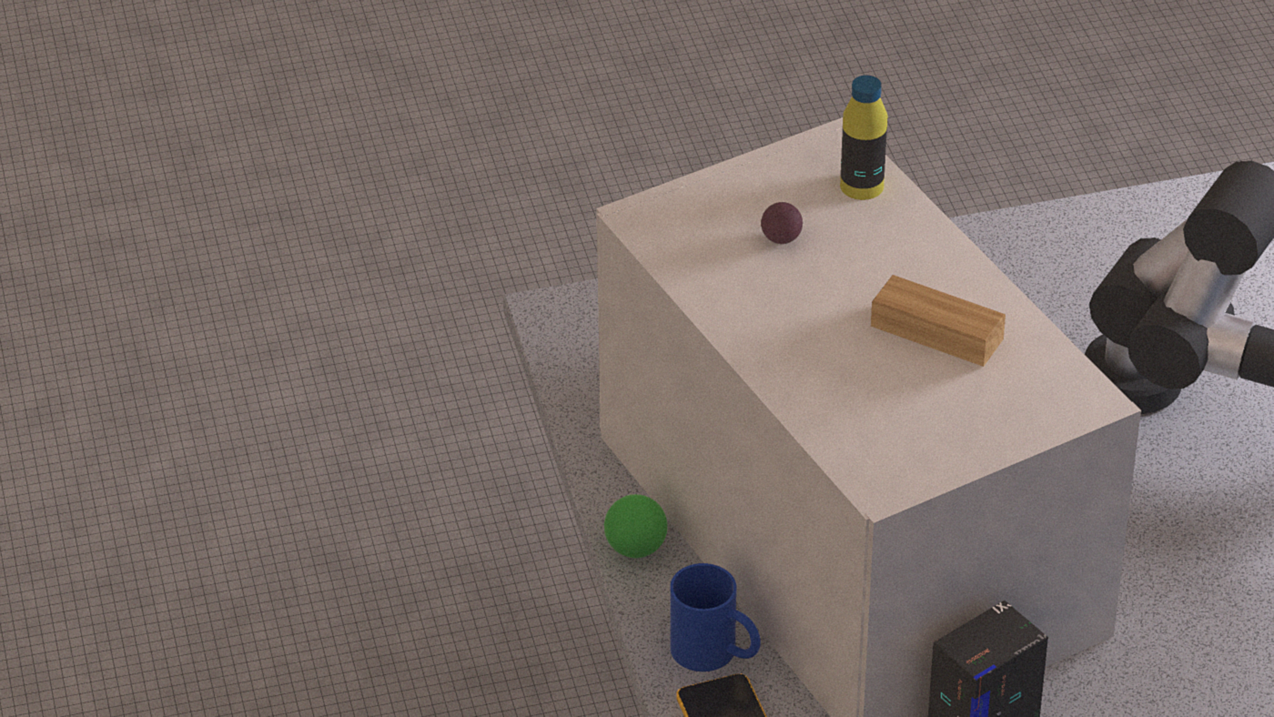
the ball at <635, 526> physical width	0.07m
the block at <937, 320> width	0.06m
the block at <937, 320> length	0.13m
